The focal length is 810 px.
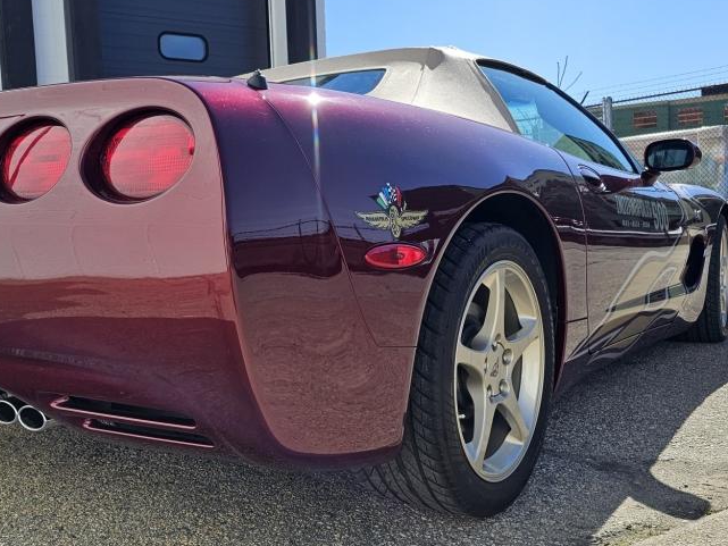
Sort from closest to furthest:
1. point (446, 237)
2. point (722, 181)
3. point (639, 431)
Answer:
point (446, 237)
point (639, 431)
point (722, 181)

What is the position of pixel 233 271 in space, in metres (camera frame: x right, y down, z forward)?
(-0.22, 0.00, 1.32)

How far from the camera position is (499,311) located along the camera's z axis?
1975 millimetres

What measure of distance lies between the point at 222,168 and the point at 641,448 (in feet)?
5.55

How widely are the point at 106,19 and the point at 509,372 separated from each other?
641cm

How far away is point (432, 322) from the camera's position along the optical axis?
5.47ft

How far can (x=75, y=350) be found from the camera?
1.45m

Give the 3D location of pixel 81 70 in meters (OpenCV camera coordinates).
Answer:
(-2.52, -1.80, 7.04)

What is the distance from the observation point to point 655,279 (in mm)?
3071

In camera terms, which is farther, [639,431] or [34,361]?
[639,431]

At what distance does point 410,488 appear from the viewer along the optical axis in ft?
5.77

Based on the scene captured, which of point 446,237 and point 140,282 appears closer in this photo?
point 140,282

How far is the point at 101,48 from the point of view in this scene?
7191 millimetres

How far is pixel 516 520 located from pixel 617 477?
1.45ft

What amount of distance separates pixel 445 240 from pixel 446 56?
3.20ft

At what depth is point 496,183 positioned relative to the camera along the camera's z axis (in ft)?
6.25

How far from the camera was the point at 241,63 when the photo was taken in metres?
8.22

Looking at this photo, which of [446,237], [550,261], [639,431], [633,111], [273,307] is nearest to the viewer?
[273,307]

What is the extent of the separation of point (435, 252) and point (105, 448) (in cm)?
126

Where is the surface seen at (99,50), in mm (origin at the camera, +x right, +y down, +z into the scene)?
(-2387, -2010, 7143)

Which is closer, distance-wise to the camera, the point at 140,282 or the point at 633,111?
the point at 140,282

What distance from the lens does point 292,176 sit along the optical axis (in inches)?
55.9

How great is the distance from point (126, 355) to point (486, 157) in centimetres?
98
